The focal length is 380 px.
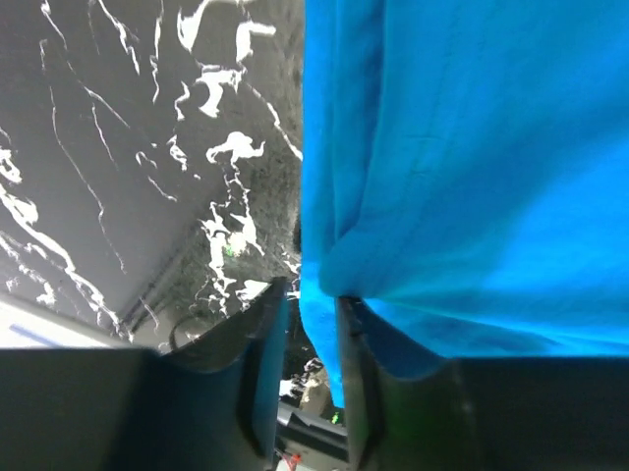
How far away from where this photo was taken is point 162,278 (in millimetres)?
205

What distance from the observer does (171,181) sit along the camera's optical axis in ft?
0.472

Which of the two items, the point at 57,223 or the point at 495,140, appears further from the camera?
the point at 57,223

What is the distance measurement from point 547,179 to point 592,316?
5.1 centimetres

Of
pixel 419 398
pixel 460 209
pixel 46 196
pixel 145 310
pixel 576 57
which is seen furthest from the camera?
pixel 145 310

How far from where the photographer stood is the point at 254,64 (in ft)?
0.324

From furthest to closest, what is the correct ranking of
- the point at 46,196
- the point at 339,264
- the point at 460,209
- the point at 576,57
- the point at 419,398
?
1. the point at 46,196
2. the point at 339,264
3. the point at 460,209
4. the point at 576,57
5. the point at 419,398

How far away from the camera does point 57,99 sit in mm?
132

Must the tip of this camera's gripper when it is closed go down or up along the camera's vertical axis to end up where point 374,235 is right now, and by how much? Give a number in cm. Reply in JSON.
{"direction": "up", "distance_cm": 2.0}

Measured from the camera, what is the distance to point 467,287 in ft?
0.389

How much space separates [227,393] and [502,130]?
7.8 cm

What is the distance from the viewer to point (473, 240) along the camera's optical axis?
107 mm

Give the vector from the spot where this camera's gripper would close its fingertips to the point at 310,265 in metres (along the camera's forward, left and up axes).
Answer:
(-0.014, 0.000, 0.010)

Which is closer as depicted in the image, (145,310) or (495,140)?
(495,140)

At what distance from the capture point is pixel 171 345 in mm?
281

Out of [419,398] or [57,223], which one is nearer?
[419,398]

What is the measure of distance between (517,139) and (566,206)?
0.072 feet

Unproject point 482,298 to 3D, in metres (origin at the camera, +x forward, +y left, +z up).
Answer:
(0.120, -0.052, -0.019)

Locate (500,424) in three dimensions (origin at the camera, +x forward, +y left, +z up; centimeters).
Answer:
(3.0, -1.5, -1.5)

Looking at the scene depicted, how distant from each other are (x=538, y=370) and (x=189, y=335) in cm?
24.8

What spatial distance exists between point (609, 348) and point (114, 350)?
0.145m

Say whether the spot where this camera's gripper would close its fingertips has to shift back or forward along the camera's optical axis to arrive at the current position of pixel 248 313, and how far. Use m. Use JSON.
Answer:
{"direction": "back", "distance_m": 0.045}

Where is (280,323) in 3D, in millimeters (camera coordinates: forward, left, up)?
(121, 11, -27)

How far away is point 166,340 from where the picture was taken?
0.275 meters

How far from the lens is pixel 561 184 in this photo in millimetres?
89

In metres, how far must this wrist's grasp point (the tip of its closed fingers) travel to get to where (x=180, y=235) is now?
0.065

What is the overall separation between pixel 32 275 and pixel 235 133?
0.241 meters
